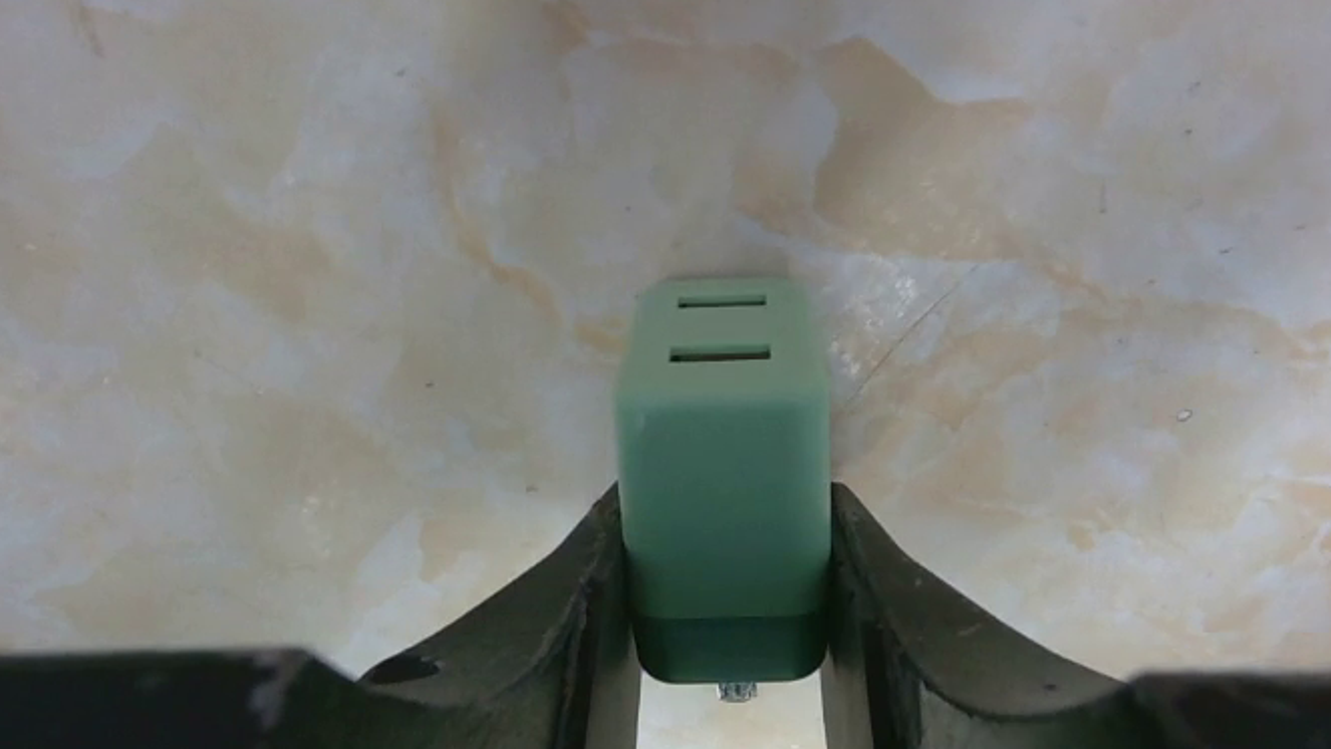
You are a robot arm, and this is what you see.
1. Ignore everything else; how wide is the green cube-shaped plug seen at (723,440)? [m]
It's about 0.025 m across.
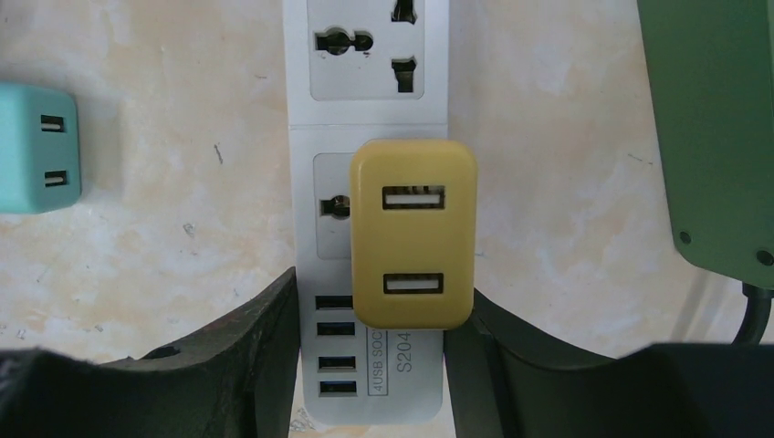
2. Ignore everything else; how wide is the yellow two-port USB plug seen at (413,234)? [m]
It's about 0.027 m across.
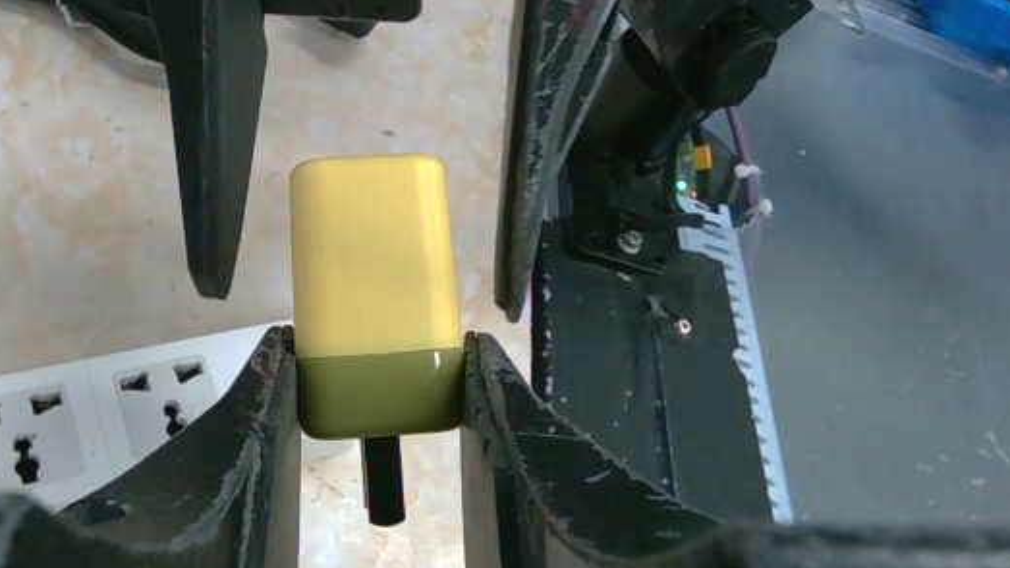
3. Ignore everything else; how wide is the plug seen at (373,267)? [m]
It's about 0.026 m across.
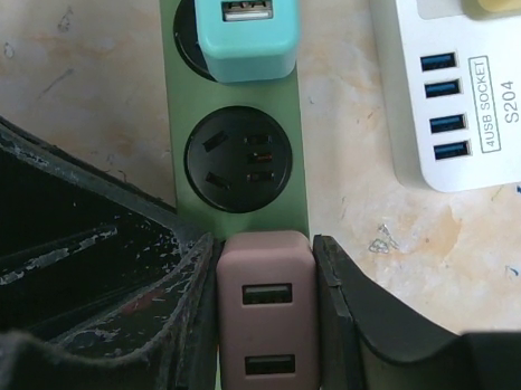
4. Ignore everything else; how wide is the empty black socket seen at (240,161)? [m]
It's about 0.037 m across.
